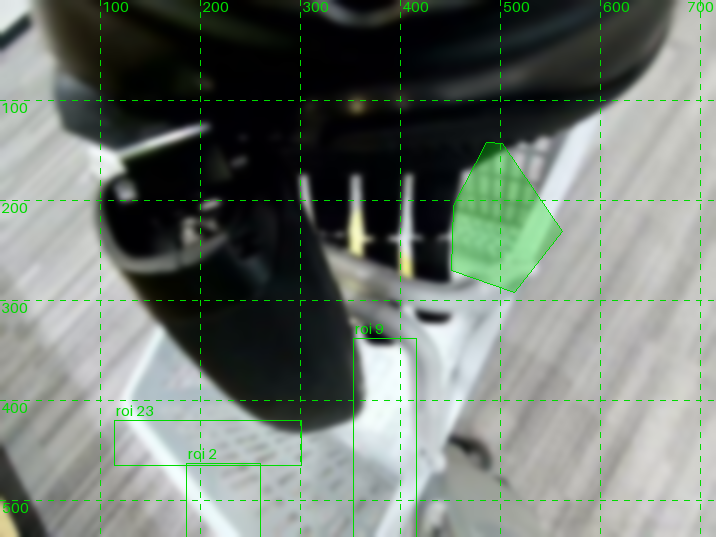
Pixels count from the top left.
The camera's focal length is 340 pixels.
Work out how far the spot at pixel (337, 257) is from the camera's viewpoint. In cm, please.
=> 10.6
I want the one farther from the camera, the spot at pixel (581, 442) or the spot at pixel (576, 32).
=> spot at pixel (581, 442)
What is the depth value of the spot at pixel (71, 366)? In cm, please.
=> 78.0
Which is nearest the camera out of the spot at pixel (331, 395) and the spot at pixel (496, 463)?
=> spot at pixel (331, 395)
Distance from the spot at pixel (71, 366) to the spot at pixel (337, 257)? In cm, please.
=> 96.3
